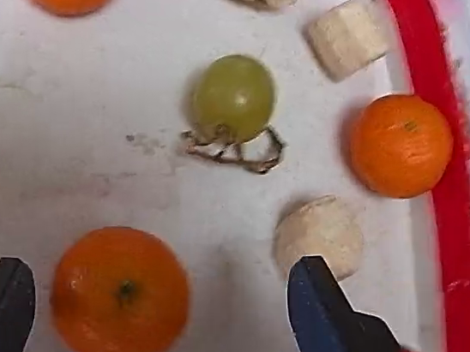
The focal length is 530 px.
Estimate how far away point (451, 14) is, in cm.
23.9
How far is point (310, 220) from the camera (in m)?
0.15
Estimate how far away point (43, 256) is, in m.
0.14
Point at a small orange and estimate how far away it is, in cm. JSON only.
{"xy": [122, 289], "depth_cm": 11.7}
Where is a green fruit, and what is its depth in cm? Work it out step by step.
Pixel: (236, 96)
Edges: (233, 55), (233, 143)
Size in pixels = 143 − 55 = 88 px
Actual size ≈ 2.7 cm
Distance from the camera = focal length × actual size / size in pixels = 530 × 2.7 / 88 = 16.3 cm
